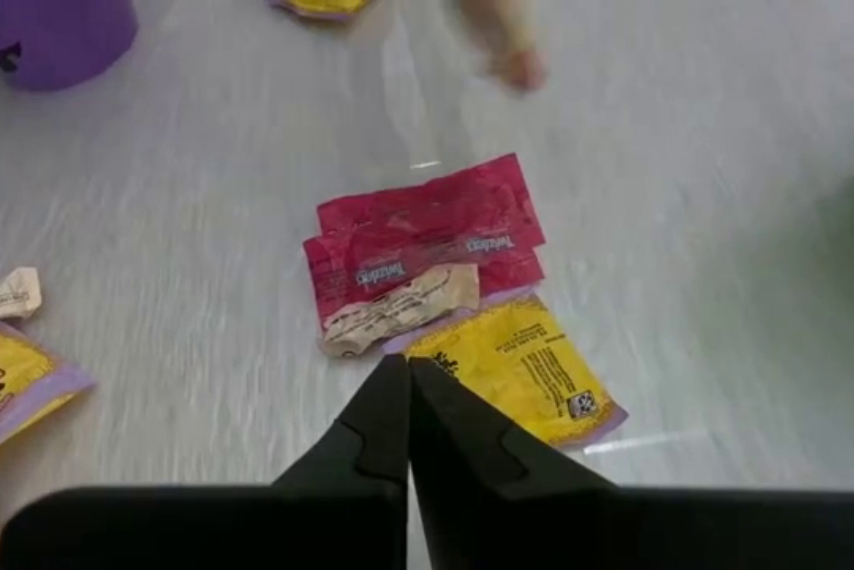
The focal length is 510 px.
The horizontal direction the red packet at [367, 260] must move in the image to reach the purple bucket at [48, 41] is left.
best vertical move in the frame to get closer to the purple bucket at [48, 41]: up
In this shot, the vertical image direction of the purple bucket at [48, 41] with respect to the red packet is up.
